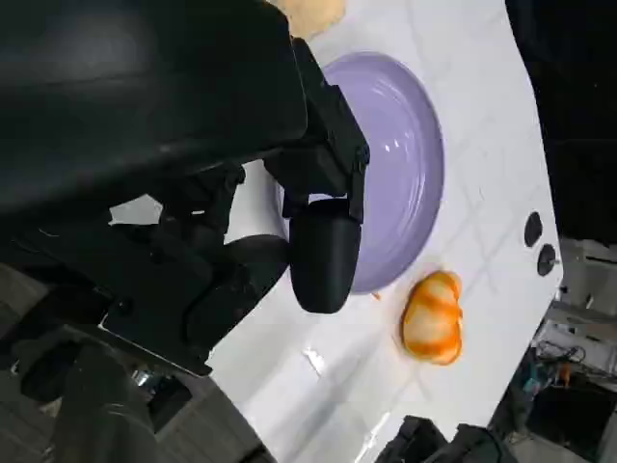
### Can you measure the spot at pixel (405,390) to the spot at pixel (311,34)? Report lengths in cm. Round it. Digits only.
38

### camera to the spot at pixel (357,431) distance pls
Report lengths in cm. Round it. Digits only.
39

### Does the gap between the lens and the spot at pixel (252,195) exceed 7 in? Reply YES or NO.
YES

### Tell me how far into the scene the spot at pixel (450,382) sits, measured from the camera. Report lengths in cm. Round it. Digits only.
50

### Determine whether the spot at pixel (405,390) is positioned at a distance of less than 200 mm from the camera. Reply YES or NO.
NO

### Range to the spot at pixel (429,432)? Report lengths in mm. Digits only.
213

